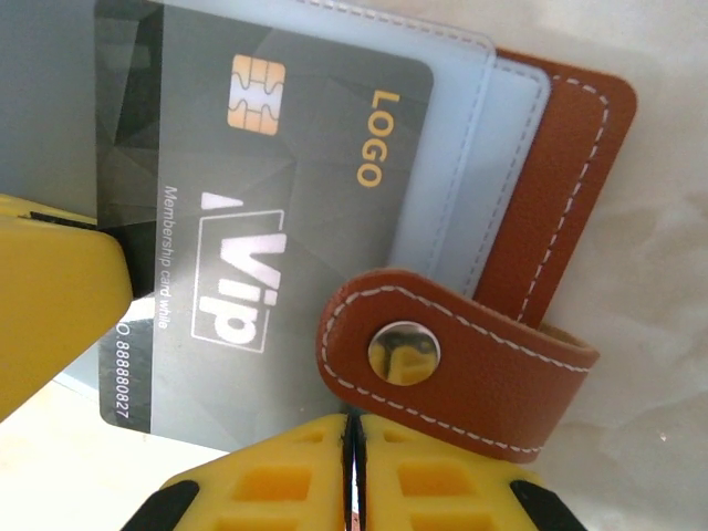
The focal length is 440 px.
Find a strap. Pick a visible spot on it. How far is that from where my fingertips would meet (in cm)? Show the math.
Where the fingertips would meet: at (357, 434), depth ≈ 9.3 cm
Strap: at (507, 378), depth ≈ 6.2 cm
Forward = object depth − fingertip depth = 6.2 − 9.3 = -3.1 cm
Right of the fingertips ≈ 2.1 cm
Down from the fingertips ≈ -2.0 cm
Distance = √(forward² + right² + down²) = √((-3.1)² + 2.1² + (-2.0)²) = 4.2 cm
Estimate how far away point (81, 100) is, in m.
0.086
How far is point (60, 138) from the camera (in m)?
0.090
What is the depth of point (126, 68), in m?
0.075
